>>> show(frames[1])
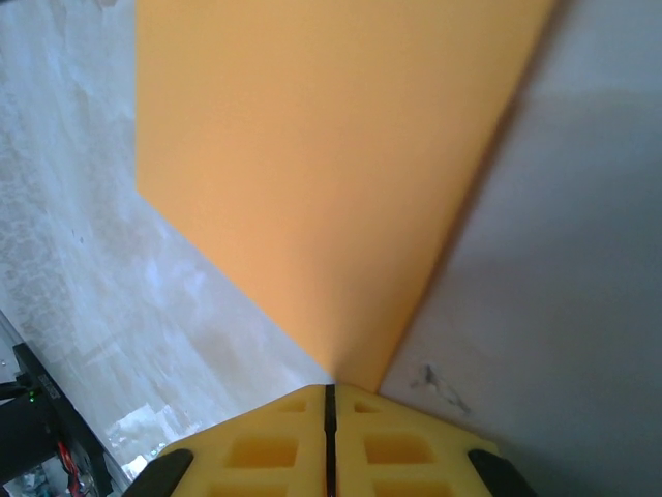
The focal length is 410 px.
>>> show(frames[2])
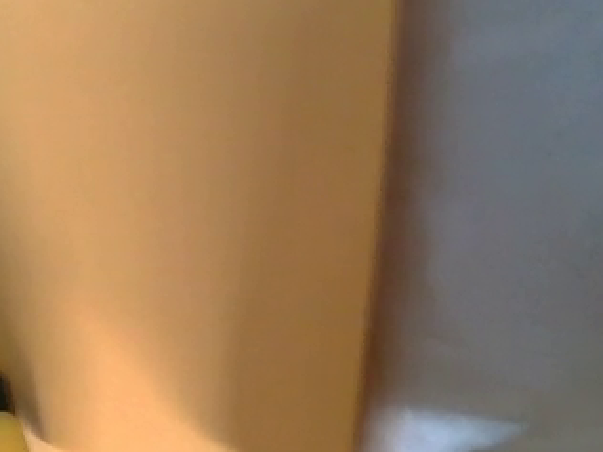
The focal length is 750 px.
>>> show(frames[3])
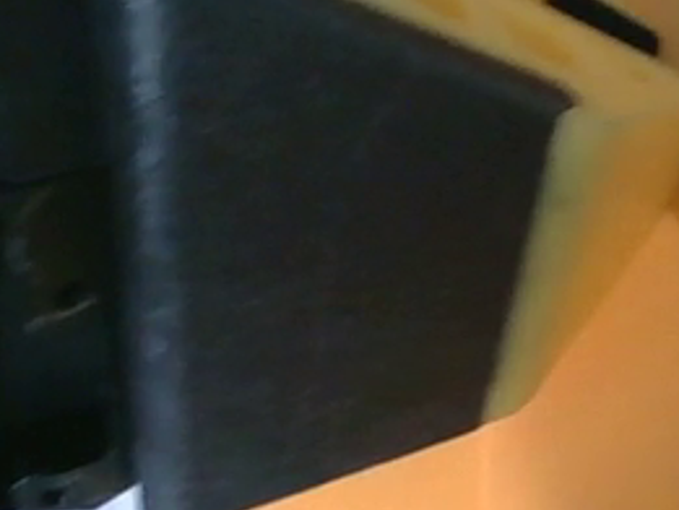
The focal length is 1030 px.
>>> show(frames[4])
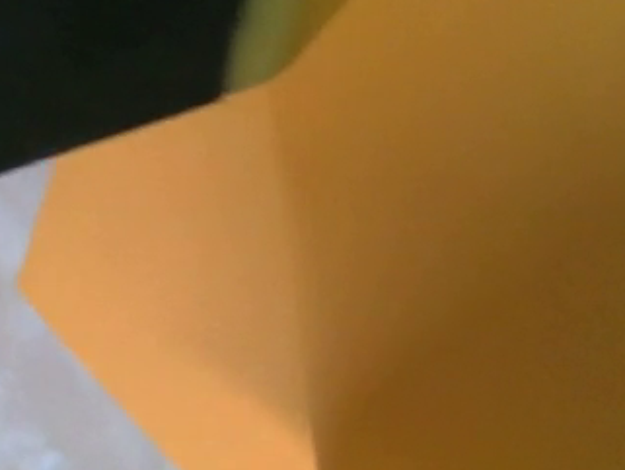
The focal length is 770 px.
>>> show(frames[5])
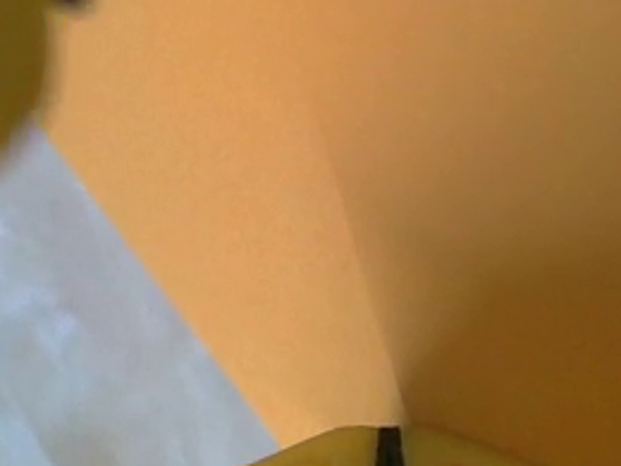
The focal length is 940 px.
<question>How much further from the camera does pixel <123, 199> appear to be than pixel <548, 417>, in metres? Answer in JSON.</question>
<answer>{"result_m": 0.042}</answer>
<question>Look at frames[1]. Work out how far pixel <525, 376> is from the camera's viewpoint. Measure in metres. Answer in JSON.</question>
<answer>{"result_m": 0.062}</answer>
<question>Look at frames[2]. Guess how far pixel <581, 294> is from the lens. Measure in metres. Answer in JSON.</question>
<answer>{"result_m": 0.072}</answer>
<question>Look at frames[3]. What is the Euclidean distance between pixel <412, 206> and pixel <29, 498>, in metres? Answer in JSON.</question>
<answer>{"result_m": 0.050}</answer>
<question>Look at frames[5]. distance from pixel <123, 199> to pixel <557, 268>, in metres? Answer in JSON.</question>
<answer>{"result_m": 0.065}</answer>
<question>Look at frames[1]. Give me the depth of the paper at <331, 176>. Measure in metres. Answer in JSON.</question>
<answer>{"result_m": 0.076}</answer>
